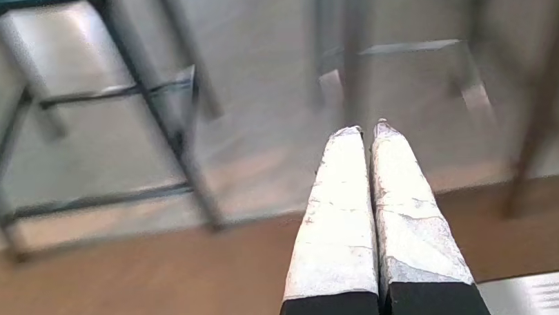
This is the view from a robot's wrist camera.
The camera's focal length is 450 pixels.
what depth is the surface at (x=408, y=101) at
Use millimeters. 1098 millimeters
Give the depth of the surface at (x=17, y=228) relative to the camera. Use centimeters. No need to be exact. 95 centimeters
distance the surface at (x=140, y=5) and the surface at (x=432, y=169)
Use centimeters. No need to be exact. 121 centimeters
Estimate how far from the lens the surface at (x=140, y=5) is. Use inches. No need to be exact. 64 inches
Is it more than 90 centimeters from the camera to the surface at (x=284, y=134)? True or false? true
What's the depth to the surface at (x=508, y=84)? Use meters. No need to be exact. 1.09 meters
